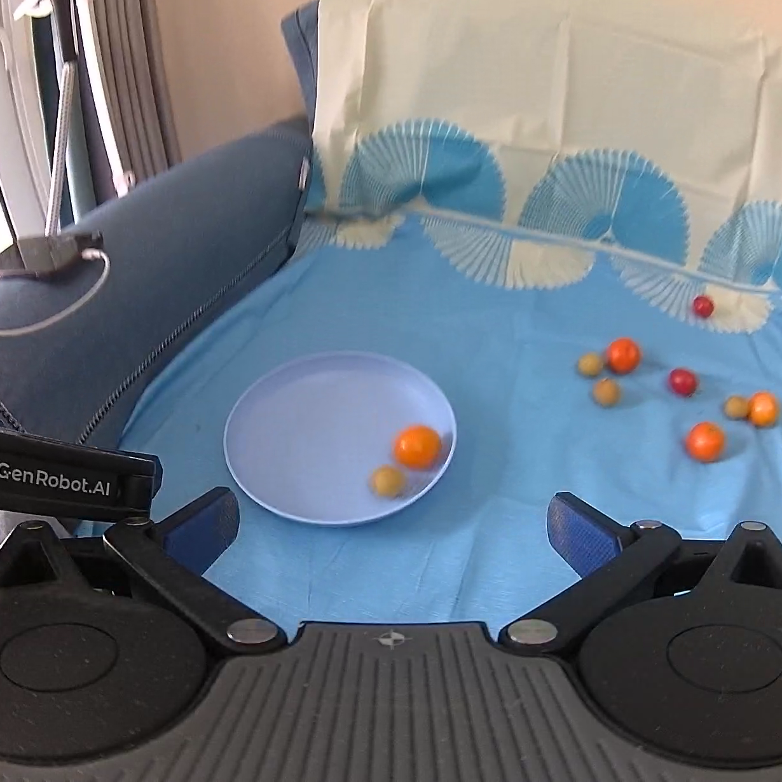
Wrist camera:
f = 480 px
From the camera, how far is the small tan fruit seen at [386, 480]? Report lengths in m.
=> 0.357
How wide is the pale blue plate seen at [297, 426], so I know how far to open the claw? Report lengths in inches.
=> 7.7
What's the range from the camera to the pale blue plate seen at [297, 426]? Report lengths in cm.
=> 41.8
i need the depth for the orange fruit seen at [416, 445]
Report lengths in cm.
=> 37.6
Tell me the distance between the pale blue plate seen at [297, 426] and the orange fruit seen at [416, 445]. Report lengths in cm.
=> 11.2
